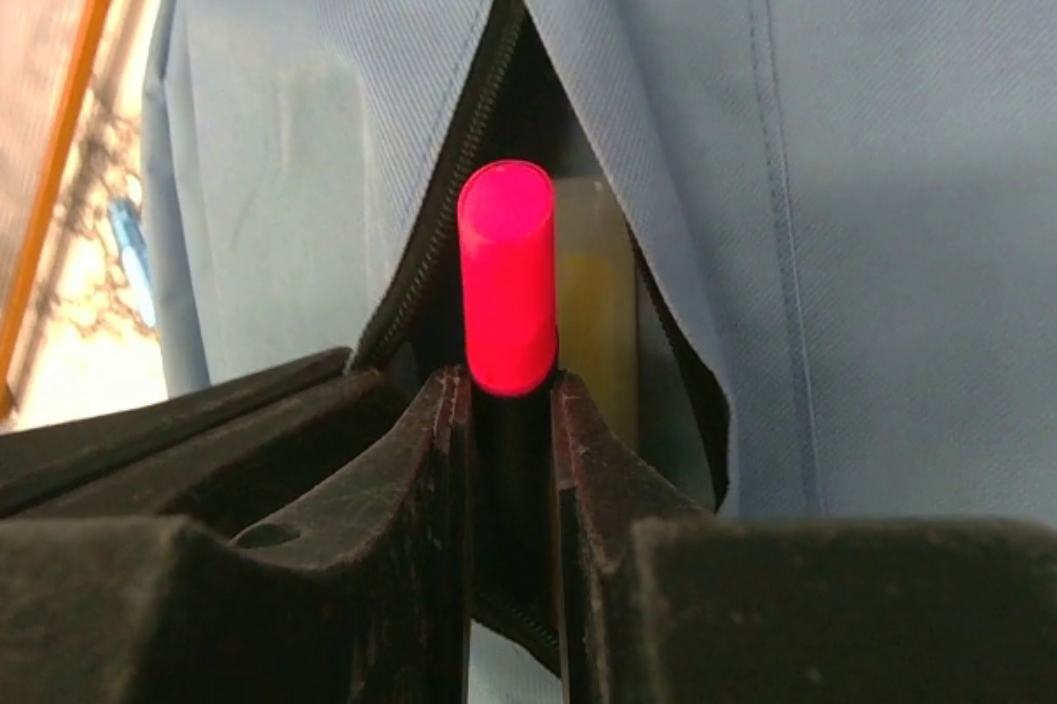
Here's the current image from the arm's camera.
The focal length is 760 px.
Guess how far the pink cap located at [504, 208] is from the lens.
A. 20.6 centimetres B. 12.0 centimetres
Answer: B
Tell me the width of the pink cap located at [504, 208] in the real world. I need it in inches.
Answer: 0.6 inches.
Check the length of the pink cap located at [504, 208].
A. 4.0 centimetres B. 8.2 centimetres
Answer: A
